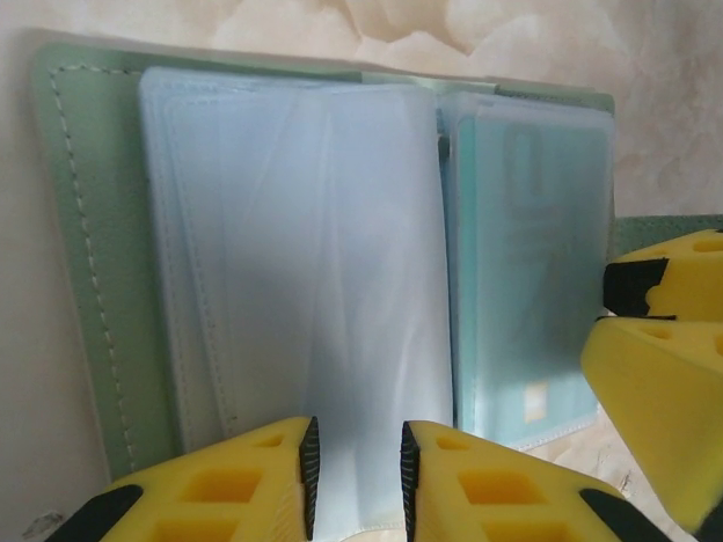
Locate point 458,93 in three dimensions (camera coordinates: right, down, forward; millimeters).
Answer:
(23, -42, 107)

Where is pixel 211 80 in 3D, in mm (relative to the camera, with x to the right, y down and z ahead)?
(-25, -32, 77)

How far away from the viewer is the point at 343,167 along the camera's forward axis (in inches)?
3.54

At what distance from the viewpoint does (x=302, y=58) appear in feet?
0.302

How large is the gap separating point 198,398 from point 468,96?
88 millimetres

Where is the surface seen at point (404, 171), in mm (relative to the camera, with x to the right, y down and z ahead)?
(9, -21, 97)

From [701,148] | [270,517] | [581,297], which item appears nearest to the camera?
[270,517]

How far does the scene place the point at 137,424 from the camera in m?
0.079

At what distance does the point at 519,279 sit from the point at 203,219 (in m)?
0.081

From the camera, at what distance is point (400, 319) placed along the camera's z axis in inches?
3.99

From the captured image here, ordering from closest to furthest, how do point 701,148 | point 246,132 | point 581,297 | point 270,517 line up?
point 270,517 → point 246,132 → point 581,297 → point 701,148

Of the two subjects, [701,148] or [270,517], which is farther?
[701,148]

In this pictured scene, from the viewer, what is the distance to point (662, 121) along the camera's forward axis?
7.20 inches

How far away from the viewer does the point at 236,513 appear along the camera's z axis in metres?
0.058

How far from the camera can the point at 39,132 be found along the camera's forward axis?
0.224 feet

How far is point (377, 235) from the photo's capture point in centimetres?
9.6

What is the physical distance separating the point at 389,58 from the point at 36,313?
0.087m

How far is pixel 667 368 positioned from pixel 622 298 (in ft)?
0.181

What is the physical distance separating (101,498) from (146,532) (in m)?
0.011

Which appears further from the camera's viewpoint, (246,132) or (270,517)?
(246,132)

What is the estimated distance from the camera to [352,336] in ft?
0.314

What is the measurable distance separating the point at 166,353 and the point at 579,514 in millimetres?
69
